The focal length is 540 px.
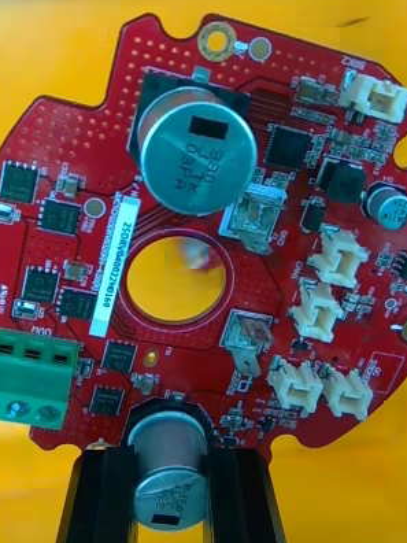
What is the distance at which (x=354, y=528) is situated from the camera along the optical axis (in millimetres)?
302

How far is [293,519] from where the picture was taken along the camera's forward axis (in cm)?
30.6

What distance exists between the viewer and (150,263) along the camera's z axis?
252 mm

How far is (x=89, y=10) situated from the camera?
7.63 inches

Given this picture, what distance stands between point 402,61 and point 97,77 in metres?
0.129

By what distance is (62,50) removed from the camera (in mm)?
199

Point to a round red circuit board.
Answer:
(214, 252)

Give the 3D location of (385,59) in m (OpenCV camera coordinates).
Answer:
(0.077, -0.090, 0.223)

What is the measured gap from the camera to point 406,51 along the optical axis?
0.223 meters

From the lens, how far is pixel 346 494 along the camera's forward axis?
31.6cm

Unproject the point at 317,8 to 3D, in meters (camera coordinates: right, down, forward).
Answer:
(0.046, -0.105, 0.208)

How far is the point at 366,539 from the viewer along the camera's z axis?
0.978ft
